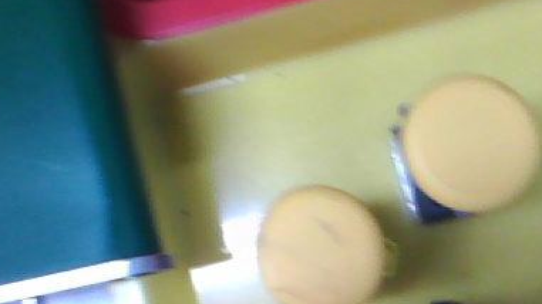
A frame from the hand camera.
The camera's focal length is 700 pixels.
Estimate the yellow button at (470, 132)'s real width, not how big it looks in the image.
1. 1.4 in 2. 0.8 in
1. 1.4 in

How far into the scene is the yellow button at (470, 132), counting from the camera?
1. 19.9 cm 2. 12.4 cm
1. 19.9 cm

